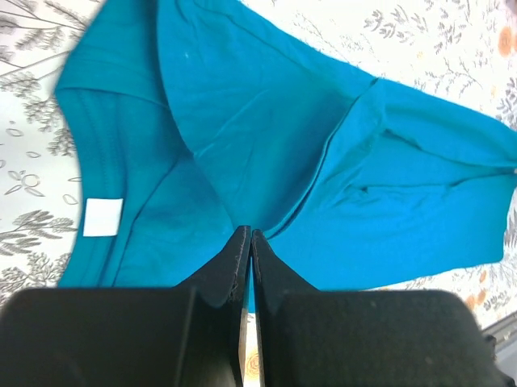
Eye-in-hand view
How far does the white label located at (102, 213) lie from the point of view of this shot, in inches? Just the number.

8.2

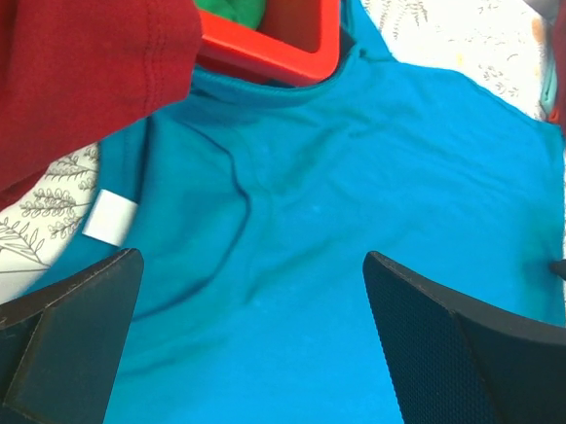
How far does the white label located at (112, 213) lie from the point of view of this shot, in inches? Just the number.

8.2

